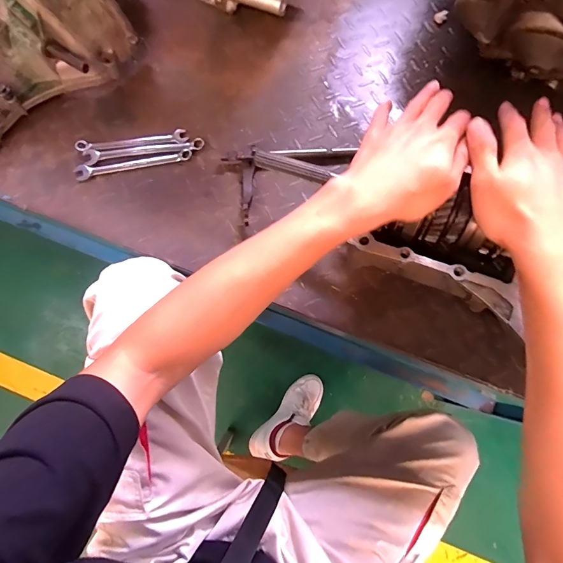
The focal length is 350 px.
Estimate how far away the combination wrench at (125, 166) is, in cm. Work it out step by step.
Edges: (75, 175), (191, 151)
Physical size parallel to the image plane ≈ 16.9 cm
Size in pixels = √((191 − 75)² + (175 − 151)²) = 118 px
Distance = focal length × physical size ÷ size in pixels = 350 × 16.9 ÷ 118 = 50.1 cm
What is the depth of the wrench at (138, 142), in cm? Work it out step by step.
Edges: (74, 145), (187, 135)
Physical size parallel to the image plane ≈ 16.4 cm
Size in pixels = √((187 − 74)² + (145 − 135)²) = 113 px
Distance = focal length × physical size ÷ size in pixels = 350 × 16.4 ÷ 113 = 50.8 cm
